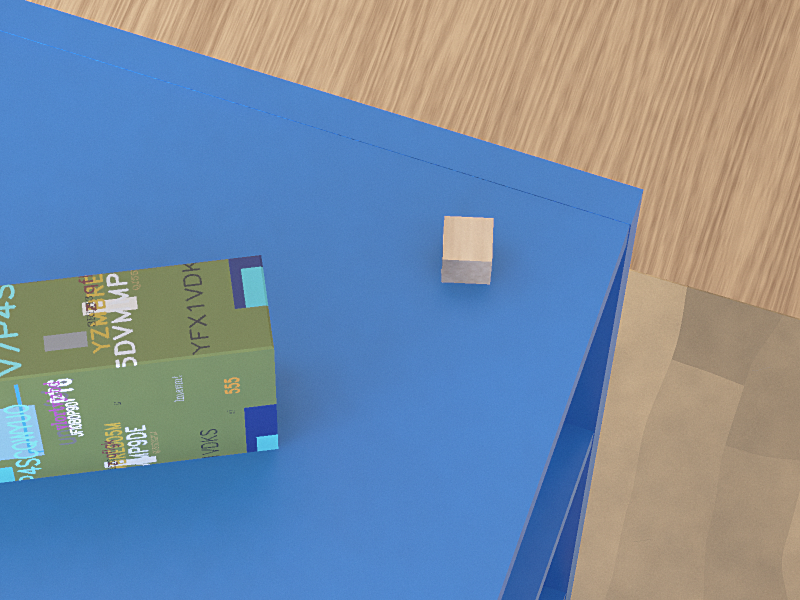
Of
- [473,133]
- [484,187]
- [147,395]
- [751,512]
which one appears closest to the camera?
[147,395]

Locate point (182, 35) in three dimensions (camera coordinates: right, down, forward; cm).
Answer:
(-18.6, -22.6, 269.4)

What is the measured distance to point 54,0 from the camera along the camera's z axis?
270.8 cm

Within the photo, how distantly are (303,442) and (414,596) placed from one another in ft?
0.24

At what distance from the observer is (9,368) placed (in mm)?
1103

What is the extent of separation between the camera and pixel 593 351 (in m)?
1.34

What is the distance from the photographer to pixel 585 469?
1.44 meters

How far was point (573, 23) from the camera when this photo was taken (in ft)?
8.88

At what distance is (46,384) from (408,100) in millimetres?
1578

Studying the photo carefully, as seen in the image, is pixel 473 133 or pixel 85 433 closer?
pixel 85 433

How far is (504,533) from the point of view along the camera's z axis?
117.3cm

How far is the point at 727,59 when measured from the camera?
269.3 cm

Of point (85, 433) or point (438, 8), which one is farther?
point (438, 8)

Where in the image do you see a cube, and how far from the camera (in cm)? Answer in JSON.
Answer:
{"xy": [467, 250], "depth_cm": 120.5}

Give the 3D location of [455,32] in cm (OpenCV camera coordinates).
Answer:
(4.8, -22.9, 270.0)

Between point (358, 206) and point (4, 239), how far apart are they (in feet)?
0.45

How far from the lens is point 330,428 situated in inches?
46.88

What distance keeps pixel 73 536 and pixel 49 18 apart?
0.742ft
